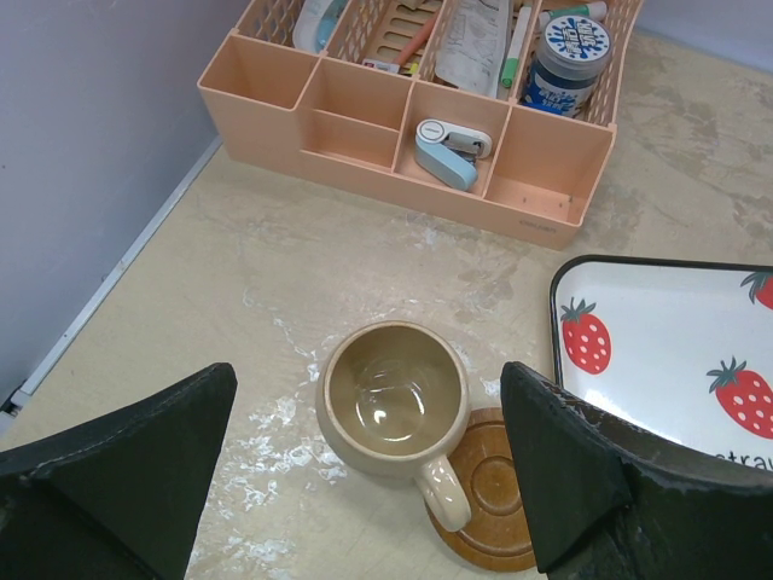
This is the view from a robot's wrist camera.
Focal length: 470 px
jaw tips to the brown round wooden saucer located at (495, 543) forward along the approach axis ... 0.7 cm
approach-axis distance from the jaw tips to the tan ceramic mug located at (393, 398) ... 9.9 cm
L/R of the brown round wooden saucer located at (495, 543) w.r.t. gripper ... right
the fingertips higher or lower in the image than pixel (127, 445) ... higher
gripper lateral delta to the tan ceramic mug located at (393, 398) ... right by 0.9 cm
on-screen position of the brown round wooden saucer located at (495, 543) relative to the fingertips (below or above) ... below
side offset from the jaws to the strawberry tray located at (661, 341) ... right by 23.1 cm
